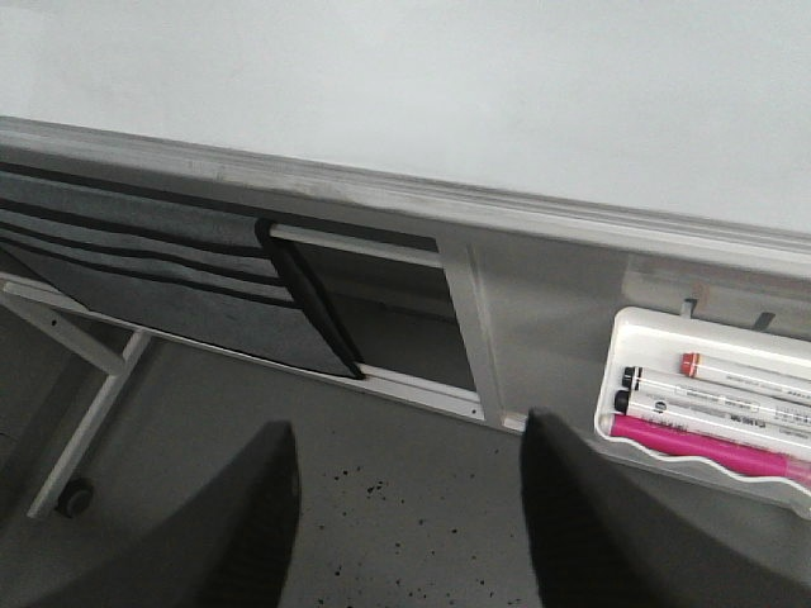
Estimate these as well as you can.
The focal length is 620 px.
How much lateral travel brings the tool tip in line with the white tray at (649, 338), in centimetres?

Right by 14.9 cm

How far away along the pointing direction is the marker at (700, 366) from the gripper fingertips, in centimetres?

Roughly 22.8 cm

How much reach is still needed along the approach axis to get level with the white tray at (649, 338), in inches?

Roughly 9.7 in

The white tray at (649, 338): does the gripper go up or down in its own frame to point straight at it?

Down

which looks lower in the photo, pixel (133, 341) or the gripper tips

The gripper tips

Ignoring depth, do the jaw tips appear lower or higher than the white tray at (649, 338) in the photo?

Lower

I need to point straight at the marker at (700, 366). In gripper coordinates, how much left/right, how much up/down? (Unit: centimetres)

Right by 17.3 cm, down by 10.1 cm

